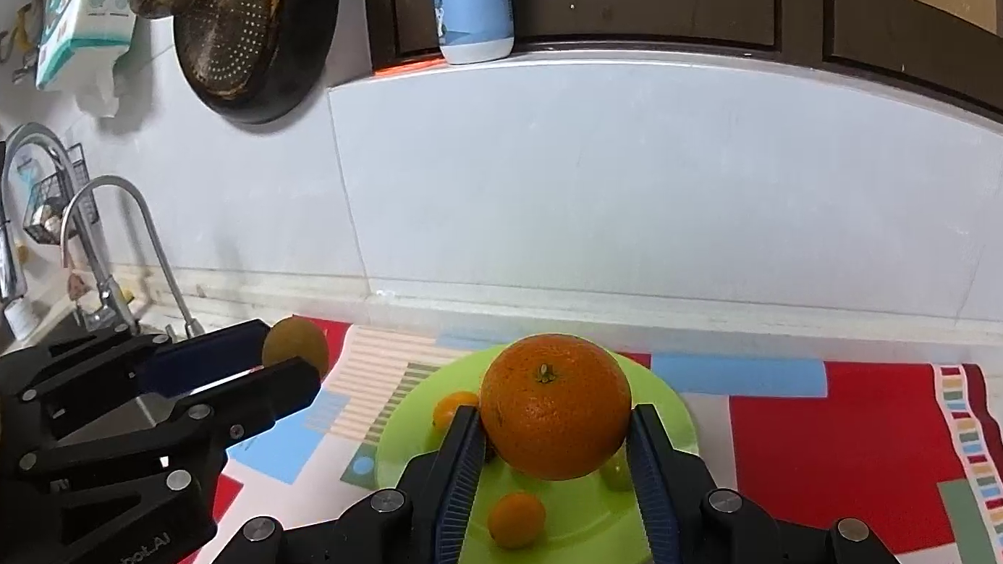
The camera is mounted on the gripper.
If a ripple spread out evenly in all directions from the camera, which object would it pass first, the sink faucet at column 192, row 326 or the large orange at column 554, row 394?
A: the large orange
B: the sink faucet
A

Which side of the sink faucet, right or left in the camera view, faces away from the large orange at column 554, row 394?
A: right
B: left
B

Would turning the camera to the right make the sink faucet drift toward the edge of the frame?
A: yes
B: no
A

